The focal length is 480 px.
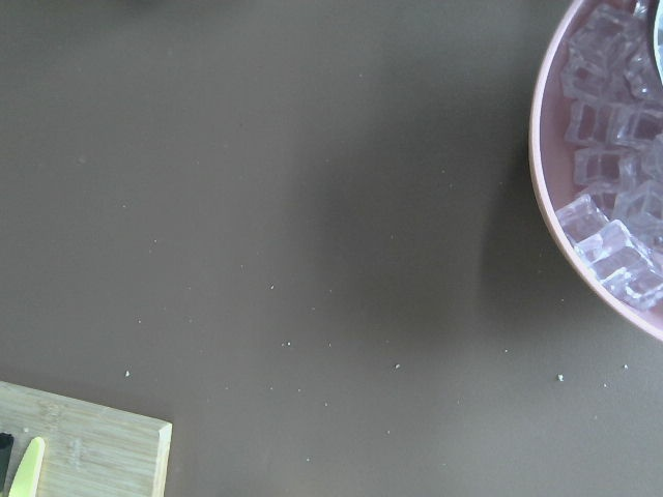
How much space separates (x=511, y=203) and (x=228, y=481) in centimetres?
26.6

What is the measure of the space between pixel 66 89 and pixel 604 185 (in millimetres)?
370

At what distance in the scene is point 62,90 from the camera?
0.358 meters

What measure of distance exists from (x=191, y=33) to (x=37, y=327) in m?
0.246

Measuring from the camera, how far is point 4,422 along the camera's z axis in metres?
0.344

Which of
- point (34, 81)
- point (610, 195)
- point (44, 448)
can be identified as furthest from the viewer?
point (34, 81)

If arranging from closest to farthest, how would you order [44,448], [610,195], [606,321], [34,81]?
[610,195]
[606,321]
[44,448]
[34,81]

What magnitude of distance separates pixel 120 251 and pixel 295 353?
14.9cm

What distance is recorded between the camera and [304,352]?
32.2 centimetres

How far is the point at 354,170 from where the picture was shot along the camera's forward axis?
317mm

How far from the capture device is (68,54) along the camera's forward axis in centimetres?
35.8

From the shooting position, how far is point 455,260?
30.4 centimetres

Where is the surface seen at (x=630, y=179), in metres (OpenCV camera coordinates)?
(0.152, -0.034, 0.244)

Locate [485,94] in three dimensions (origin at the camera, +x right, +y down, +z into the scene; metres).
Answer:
(0.096, -0.096, 0.302)

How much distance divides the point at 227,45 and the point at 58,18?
14.0 cm

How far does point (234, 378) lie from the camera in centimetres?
33.1

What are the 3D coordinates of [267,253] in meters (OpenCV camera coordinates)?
(-0.044, 0.004, 0.327)

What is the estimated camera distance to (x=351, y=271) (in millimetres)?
316

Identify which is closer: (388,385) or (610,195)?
(610,195)

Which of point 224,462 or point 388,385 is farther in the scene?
point 224,462

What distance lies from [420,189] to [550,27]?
12.7 cm

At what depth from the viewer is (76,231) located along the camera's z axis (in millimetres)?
355

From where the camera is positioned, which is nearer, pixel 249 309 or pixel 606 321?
pixel 606 321
